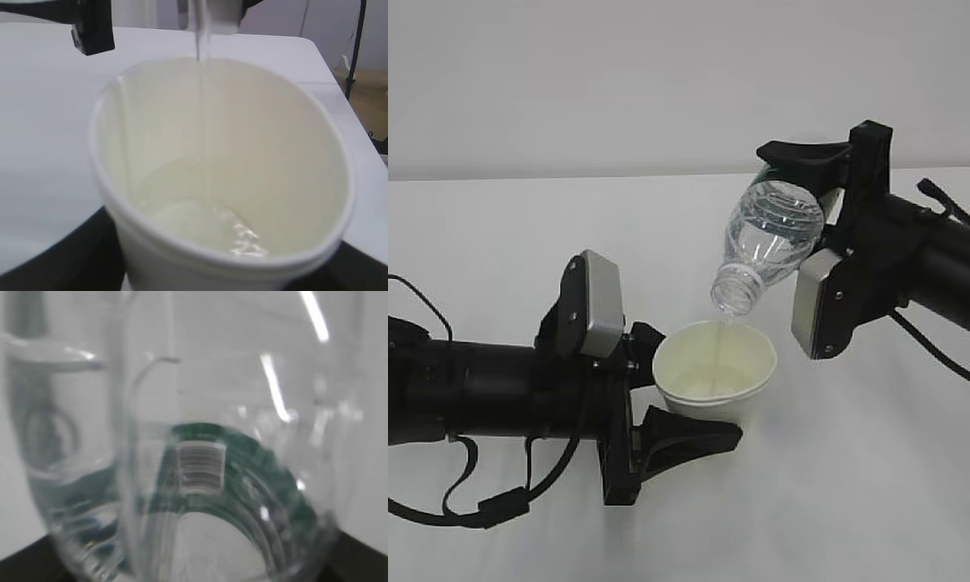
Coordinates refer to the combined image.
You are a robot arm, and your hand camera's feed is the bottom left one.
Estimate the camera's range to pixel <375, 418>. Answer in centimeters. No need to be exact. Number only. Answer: 25
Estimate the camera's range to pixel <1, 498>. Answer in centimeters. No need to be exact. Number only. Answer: 31
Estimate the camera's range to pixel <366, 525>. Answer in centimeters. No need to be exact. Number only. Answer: 24
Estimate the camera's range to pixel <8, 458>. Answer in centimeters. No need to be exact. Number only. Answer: 32
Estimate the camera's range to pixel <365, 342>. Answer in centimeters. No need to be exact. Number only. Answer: 26
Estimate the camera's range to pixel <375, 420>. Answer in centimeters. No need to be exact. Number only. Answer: 25
